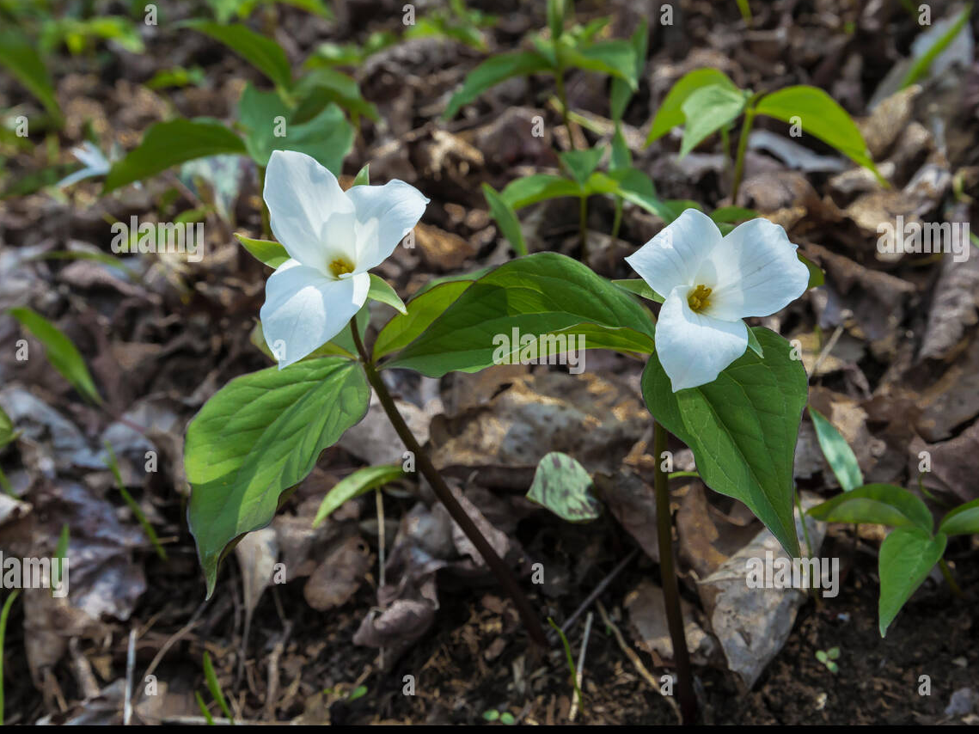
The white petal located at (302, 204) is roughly 3.1 cm across.
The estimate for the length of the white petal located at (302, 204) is 4.6 cm.
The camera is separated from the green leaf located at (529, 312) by 36.1 cm.
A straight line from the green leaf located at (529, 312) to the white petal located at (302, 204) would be 9.8 cm long.
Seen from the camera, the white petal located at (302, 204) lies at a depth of 36.0 cm.
